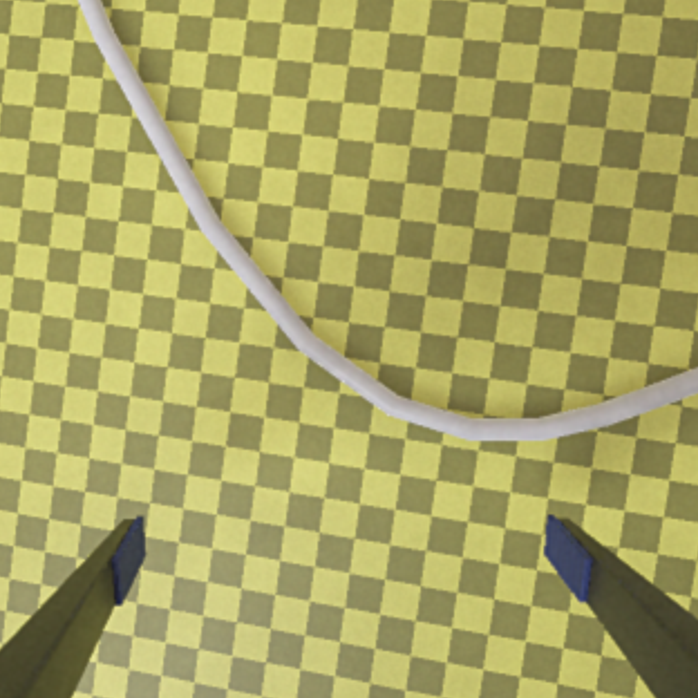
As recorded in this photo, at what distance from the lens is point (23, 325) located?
0.136 m

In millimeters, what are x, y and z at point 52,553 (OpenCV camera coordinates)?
(-79, 54, 139)

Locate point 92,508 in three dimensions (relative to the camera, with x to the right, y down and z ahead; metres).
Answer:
(-0.068, 0.042, 0.138)

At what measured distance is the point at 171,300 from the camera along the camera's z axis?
135 millimetres

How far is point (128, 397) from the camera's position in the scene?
0.448ft

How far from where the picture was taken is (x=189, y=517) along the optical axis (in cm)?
13.7

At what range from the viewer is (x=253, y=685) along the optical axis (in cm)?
13.9

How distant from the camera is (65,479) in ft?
0.452

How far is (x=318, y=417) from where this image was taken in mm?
136

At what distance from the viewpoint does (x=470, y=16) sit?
5.16 inches

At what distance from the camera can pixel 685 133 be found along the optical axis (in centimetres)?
13.1

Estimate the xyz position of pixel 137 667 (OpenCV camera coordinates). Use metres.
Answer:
(-0.056, 0.084, 0.139)
